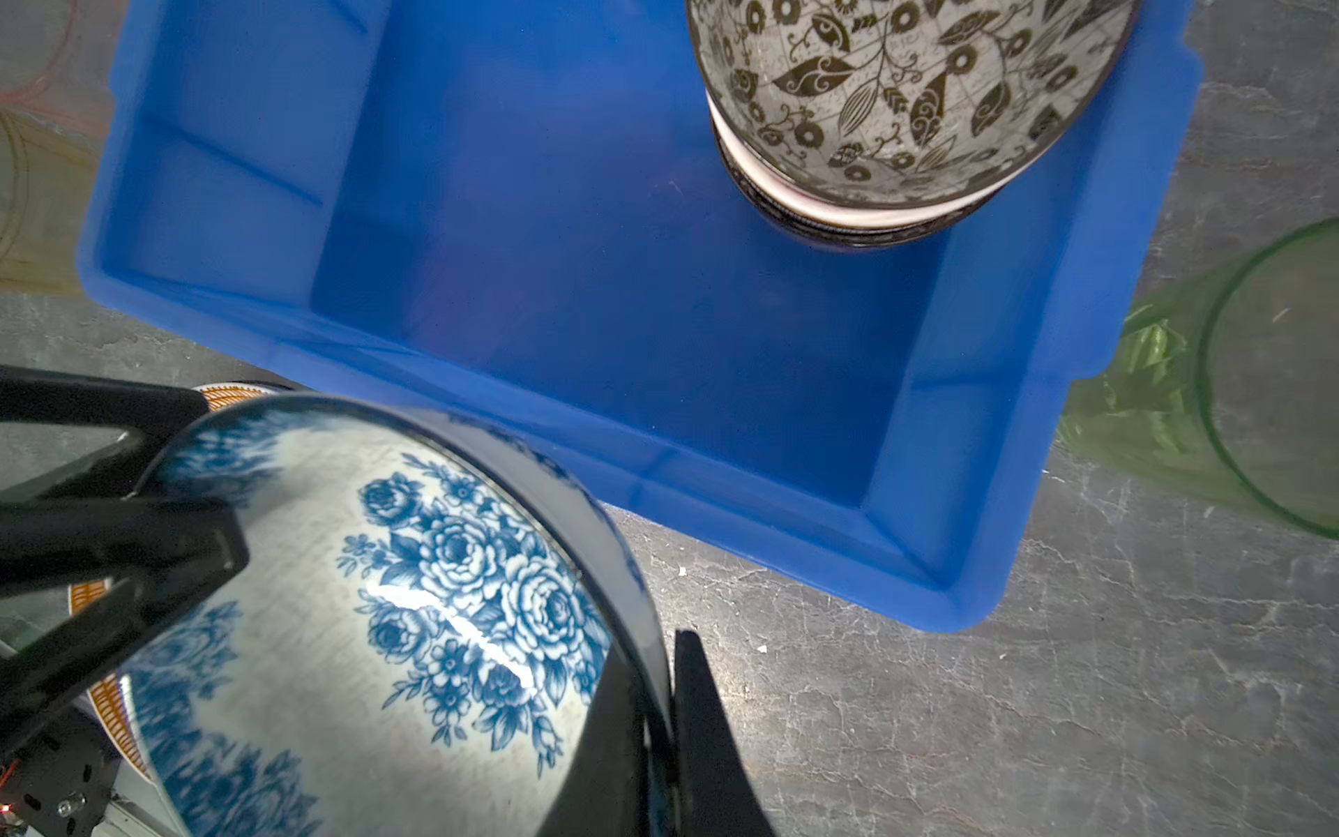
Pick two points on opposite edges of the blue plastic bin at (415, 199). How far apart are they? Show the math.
Real size ≈ 34.5 cm
Edges: (135, 315), (1122, 315)
Size in pixels = 1122 - 135 = 987 px
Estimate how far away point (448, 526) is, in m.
0.12
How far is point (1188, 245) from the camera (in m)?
0.21
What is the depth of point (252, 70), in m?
0.22
